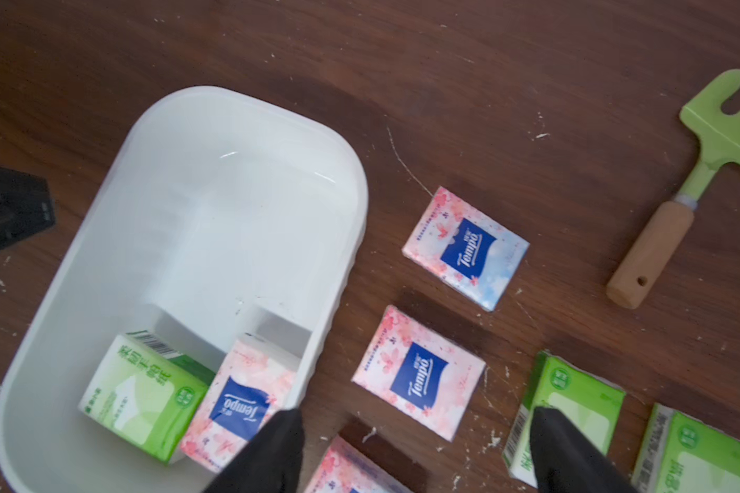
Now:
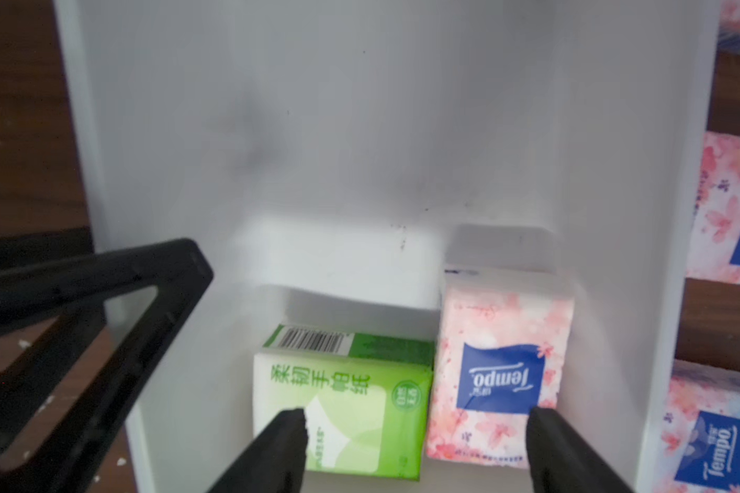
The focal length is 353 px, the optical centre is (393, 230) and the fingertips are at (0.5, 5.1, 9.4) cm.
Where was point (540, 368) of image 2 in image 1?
[264, 410]
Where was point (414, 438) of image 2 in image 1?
[176, 430]
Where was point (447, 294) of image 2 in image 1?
[234, 343]
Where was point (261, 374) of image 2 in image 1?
[114, 348]
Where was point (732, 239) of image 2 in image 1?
[392, 374]
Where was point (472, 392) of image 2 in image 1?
[221, 410]
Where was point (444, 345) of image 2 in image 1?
[219, 372]
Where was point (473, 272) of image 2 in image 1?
[260, 340]
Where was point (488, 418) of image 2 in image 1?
[222, 433]
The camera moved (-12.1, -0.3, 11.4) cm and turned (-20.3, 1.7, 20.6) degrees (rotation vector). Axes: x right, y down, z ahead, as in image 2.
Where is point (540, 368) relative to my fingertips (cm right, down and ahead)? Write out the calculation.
In image 1: (264, 410)
Lens distortion: small
With the camera's turn undone = (264, 410) rotated by (20.3, -1.7, -20.6) degrees = (312, 305)
Parallax in x = 312 - 540 = -228 px
Pixels from centre = 312 - 393 = -81 px
Depth = (focal length * move right - pixels from centre * move ahead) / parallax = (353 * (-12.1) - (-81) * 11.4) / (-228) = (-4271.3 - (-923.4)) / (-228) = -3347.9 / (-228) = 14.7 cm
Right of the camera ~ 6.1 cm
Down from the camera ~ 5.4 cm
Offset = (right, down, depth) - fingertips = (6.1, 5.4, 14.7) - (0.5, 5.1, 9.4) = (5.6, 0.3, 5.3) cm
Would closing now pinch that exact spot? no
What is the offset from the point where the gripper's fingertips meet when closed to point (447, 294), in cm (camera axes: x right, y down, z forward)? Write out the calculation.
In image 1: (234, 343)
Lens distortion: small
With the camera's turn undone = (234, 343) rotated by (20.3, -1.7, -20.6) degrees = (259, 264)
Parallax in x = 259 - 447 = -188 px
Pixels from centre = 259 - 393 = -134 px
Depth = (focal length * move right - pixels from centre * move ahead) / parallax = (353 * (-12.1) - (-134) * 11.4) / (-188) = (-4271.3 - (-1527.6)) / (-188) = -2743.7 / (-188) = 14.6 cm
Right of the camera ~ 2.2 cm
Down from the camera ~ 2.5 cm
Offset = (right, down, depth) - fingertips = (2.2, 2.5, 14.6) - (0.5, 5.1, 9.4) = (1.7, -2.6, 5.2) cm
Would closing now pinch that exact spot? no
